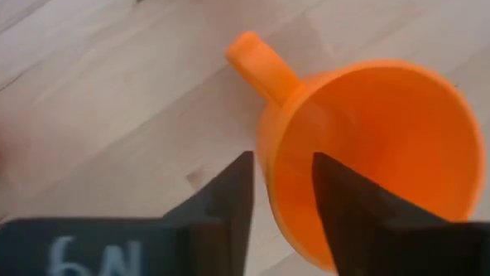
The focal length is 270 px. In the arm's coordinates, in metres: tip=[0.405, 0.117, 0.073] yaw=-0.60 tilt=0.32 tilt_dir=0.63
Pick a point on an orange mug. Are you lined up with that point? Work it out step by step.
Orange mug: pixel (376, 113)
Spot straight below the gripper: (260, 147)
Error right in the picture ~ 0.056 m
Error up in the picture ~ 0.024 m
Picture right, in the arm's axes = (cos(yaw), sin(yaw)) = (cos(-0.60), sin(-0.60)) = (0.825, -0.565)
Picture up, in the arm's axes = (-sin(yaw), cos(yaw)) = (0.565, 0.825)
Move = error right * picture right + error up * picture up = 0.056 * (0.825, -0.565) + 0.024 * (0.565, 0.825) = (0.060, -0.012) m
Target = tip + move = (0.405, 0.117) + (0.060, -0.012) = (0.465, 0.105) m
Length of the move = sqrt(0.060**2 + (-0.012)**2) = 0.061 m
Lined up (within 0.02 m)? 0.061 >= 0.02, so no
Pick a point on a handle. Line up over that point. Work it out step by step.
Handle: pixel (252, 57)
Spot straight below the gripper: (260, 147)
Error right in the picture ~ -0.013 m
Error up in the picture ~ 0.043 m
Picture right, in the arm's axes = (cos(yaw), sin(yaw)) = (cos(-0.60), sin(-0.60)) = (0.825, -0.565)
Picture up, in the arm's axes = (-sin(yaw), cos(yaw)) = (0.565, 0.825)
Move = error right * picture right + error up * picture up = -0.013 * (0.825, -0.565) + 0.043 * (0.565, 0.825) = (0.014, 0.043) m
Target = tip + move = (0.405, 0.117) + (0.014, 0.043) = (0.419, 0.160) m
Length of the move = sqrt(0.014**2 + 0.043**2) = 0.045 m
Lined up already (within 0.02 m)? 0.045 >= 0.02, so no
